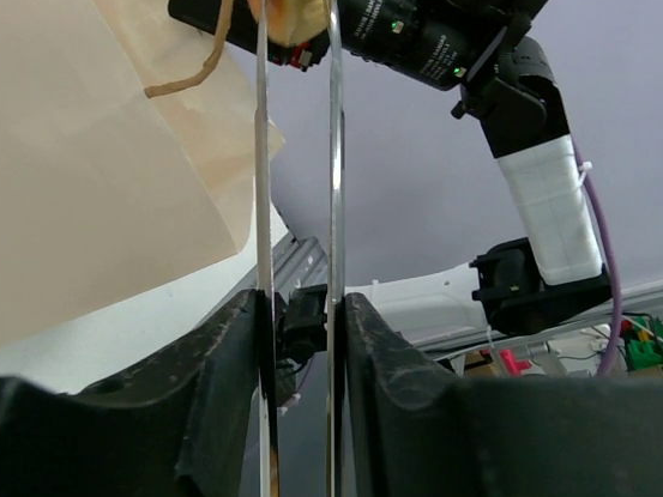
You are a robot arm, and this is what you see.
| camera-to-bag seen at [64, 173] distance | 25.6 centimetres |
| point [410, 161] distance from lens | 81.5 centimetres |
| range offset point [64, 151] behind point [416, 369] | 16.5 centimetres |
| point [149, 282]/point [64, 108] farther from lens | Point [149, 282] |
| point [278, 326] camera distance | 65.9 centimetres |
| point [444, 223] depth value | 85.1 centimetres |
